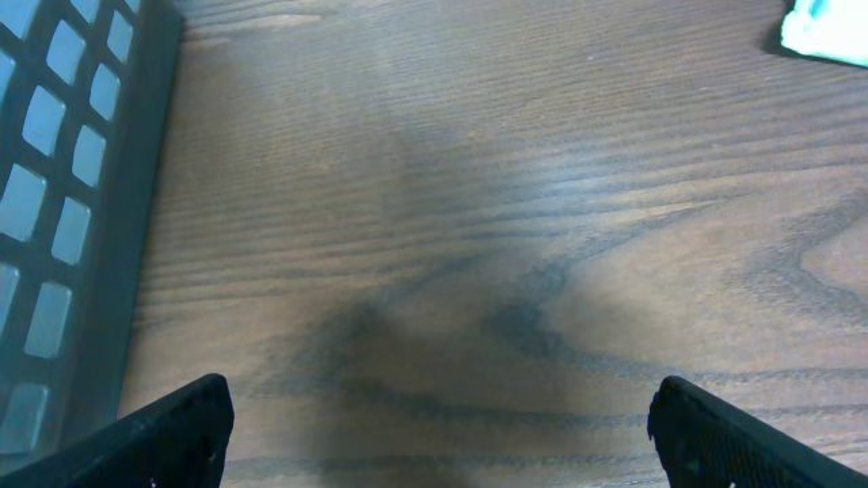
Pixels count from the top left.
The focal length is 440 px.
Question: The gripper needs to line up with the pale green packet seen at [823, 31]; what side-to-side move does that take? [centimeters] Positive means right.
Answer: +19.5

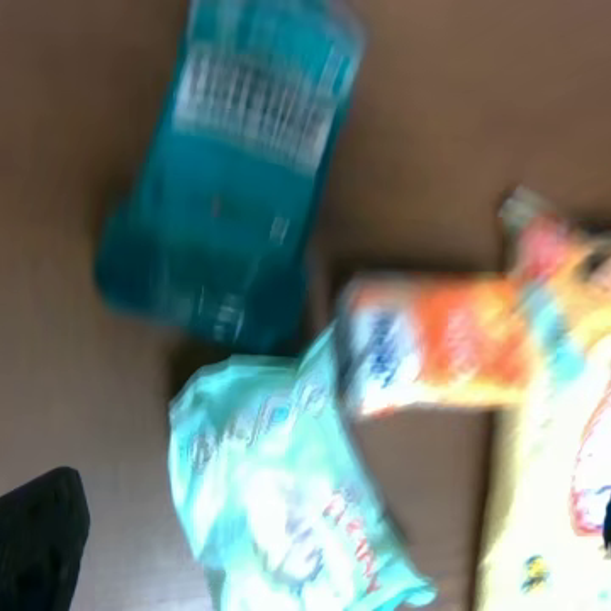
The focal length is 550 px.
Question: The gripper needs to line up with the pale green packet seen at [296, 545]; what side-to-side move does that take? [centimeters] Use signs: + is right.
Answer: -1.6

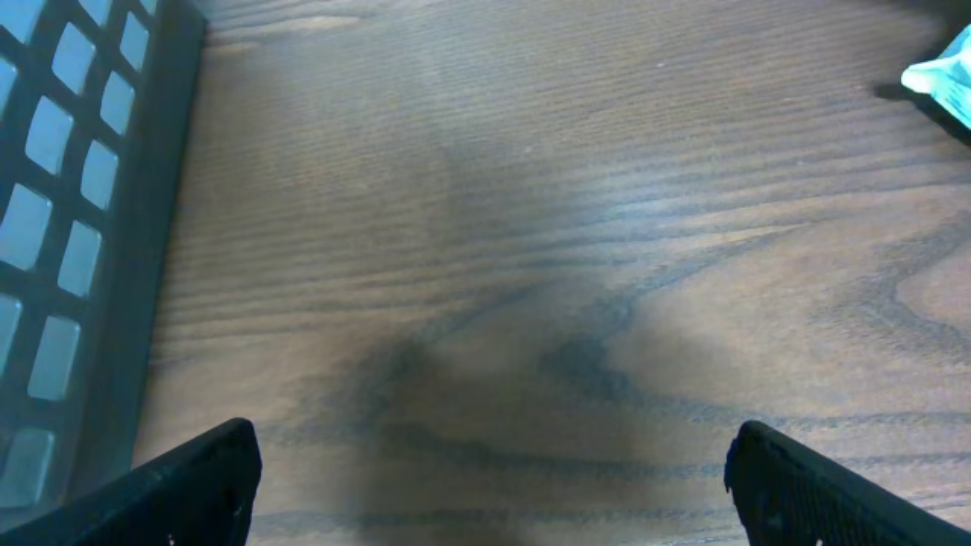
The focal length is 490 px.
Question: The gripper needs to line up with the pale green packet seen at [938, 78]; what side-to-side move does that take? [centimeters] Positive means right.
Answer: +19.2

